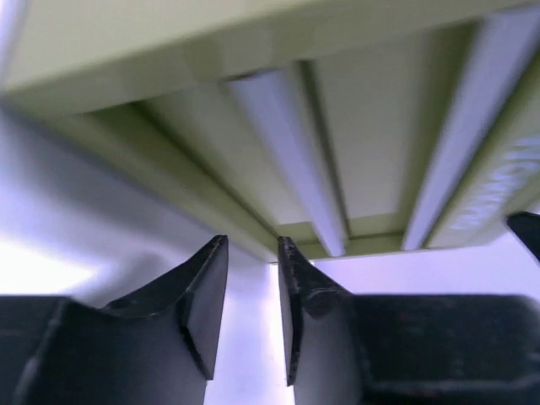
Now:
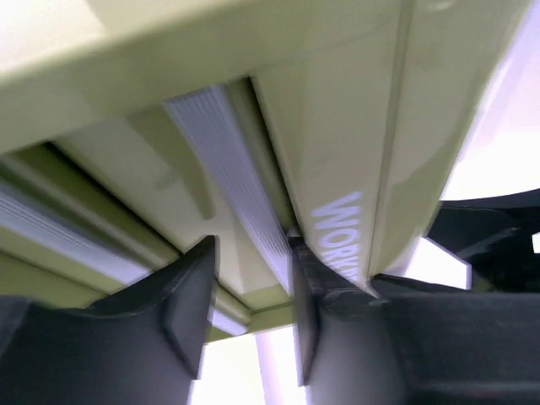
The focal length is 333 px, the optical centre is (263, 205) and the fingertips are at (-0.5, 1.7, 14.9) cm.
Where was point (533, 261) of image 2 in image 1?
out of view
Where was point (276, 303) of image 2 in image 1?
[376, 232]
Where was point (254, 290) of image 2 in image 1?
[363, 216]
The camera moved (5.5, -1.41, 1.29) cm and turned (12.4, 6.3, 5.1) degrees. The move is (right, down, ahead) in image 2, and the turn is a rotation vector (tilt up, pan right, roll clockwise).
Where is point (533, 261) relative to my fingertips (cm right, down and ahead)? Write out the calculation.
Same point in image 1: out of view, so can't triangulate
Depth by eye ≈ 21.0 cm
Right of the camera ≈ 17.3 cm
Down from the camera ≈ 3.6 cm
Offset = (right, down, depth) - fingertips = (17.3, 3.6, 21.0) - (-0.5, 1.7, 14.9) = (17.8, 1.9, 6.1) cm
Between the fingers? no
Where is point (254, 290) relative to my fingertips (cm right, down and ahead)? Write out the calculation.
Same point in image 1: (363, 216)
Lens distortion: small
Corrected for the turn = (363, 216) rotated by (-12.4, -6.3, -5.1) degrees = (330, 281)
Parallax in x = 330 - 254 = 76 px
Pixels from centre = 330 - 263 = 67 px
Depth = (focal length * move right - pixels from centre * move ahead) / parallax = (333 * 5.5 - 67 * 1.29) / 76 = (1831.5 - 86.43) / 76 = 1745.07 / 76 = 23.0 cm
Right of the camera = (x - centre x) * depth / focal length = (254 - 263) * 23.0 / 333 = -0.6 cm
Down from the camera = (y - centre y) * depth / focal length = (290 - 205) * 23.0 / 333 = 5.9 cm
Offset = (right, down, depth) - fingertips = (-0.6, 5.9, 23.0) - (-0.5, 1.7, 14.9) = (-0.1, 4.2, 8.1) cm
Between the fingers? no
